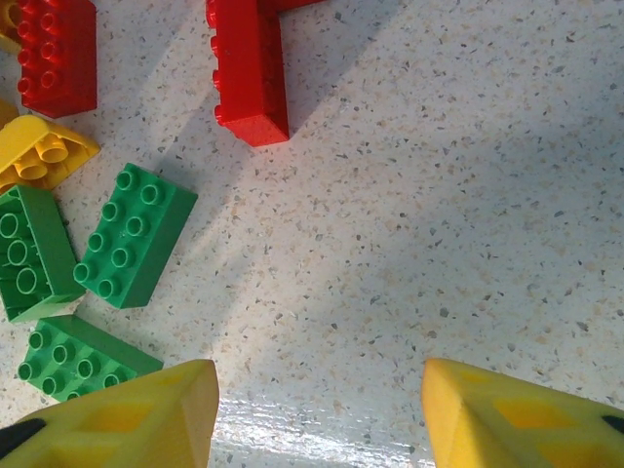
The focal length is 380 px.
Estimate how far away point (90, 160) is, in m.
0.212
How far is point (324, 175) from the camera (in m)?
0.175
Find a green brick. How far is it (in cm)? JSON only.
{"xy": [146, 214], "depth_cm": 17.7}
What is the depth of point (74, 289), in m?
0.192
